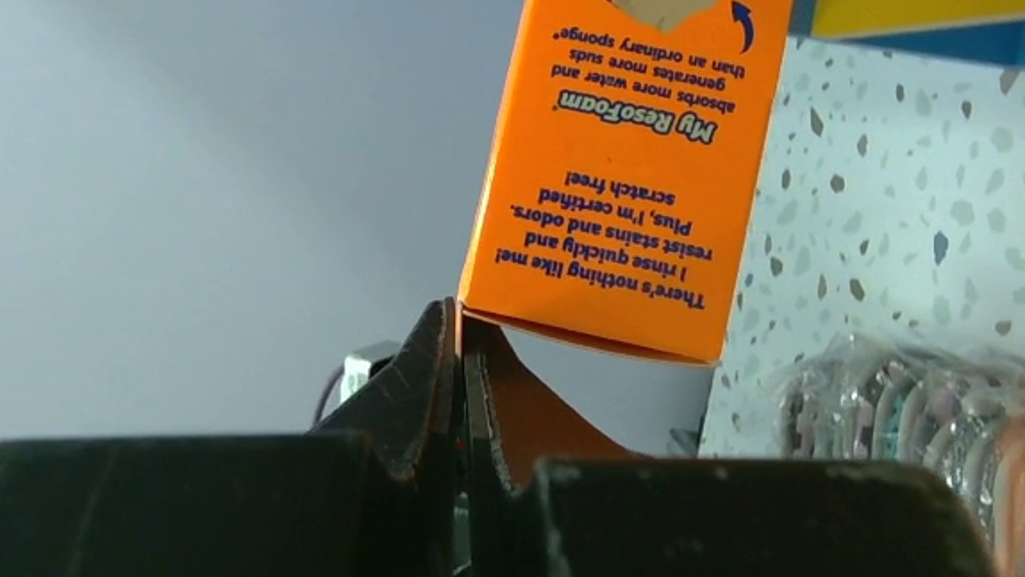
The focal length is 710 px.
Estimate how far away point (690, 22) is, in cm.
11.2
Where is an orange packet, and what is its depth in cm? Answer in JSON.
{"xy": [615, 209], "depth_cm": 11.1}
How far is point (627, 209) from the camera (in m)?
0.111
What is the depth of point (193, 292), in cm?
72.6
